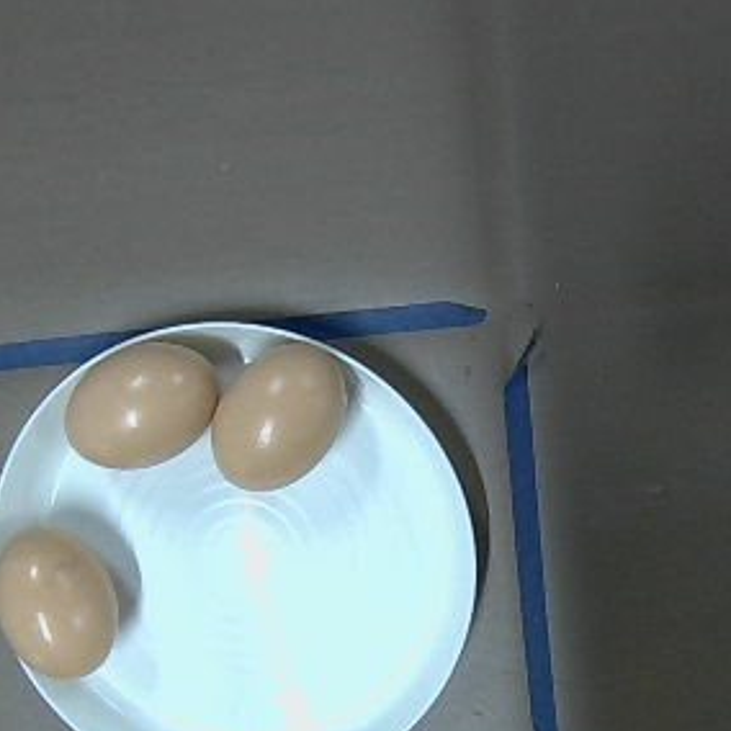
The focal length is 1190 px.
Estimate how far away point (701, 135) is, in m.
0.425
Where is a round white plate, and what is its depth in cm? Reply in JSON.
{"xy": [294, 619], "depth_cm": 46.1}
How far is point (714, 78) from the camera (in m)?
0.420
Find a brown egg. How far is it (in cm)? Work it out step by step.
Pixel: (145, 400)
Endpoints: (68, 405), (214, 405)
Size in the image = 214 − 68 = 146 px
Physical size ≈ 5.1 cm
Depth = focal length × physical size / size in the image = 1190 × 5.1 / 146 = 41.6 cm
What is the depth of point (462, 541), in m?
0.445
